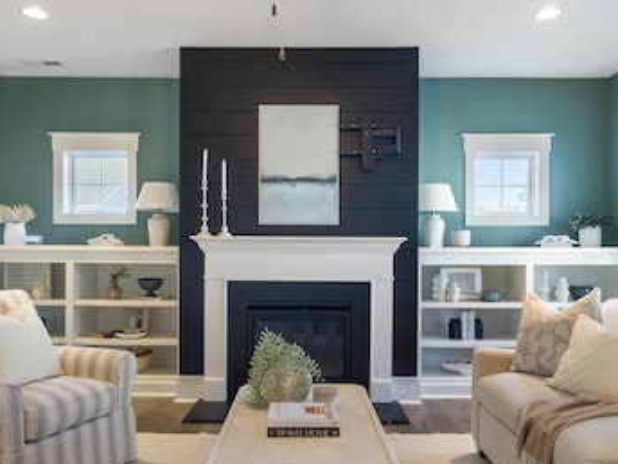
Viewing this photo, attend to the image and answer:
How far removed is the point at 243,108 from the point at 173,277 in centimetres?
162

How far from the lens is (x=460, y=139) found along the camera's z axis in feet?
16.3

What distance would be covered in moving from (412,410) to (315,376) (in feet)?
5.49

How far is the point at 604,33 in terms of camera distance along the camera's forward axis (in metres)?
3.97

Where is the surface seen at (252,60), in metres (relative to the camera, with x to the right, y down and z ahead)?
(-0.43, -1.30, 4.33)

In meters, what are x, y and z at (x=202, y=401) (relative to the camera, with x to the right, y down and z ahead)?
(-0.80, 1.27, 4.15)

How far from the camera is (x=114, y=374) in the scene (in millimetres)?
2926

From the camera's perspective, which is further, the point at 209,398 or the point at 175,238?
the point at 175,238

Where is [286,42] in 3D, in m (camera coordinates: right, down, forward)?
(-0.16, -1.39, 4.21)

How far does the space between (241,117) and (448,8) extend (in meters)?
1.67

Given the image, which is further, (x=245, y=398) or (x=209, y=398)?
(x=209, y=398)

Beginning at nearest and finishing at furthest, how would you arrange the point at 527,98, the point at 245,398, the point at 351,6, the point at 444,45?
the point at 245,398 → the point at 351,6 → the point at 444,45 → the point at 527,98

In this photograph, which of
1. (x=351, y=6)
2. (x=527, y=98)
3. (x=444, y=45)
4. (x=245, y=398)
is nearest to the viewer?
(x=245, y=398)

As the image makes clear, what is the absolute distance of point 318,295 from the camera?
416 centimetres

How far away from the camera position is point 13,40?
415 cm

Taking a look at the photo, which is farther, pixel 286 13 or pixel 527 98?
pixel 527 98

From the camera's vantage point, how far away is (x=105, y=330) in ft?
16.0

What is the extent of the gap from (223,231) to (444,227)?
1968mm

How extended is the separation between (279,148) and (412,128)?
1022 mm

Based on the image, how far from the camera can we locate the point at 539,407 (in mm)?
2405

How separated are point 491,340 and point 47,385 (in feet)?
10.8

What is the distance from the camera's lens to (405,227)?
169 inches

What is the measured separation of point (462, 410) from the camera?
4.06 metres
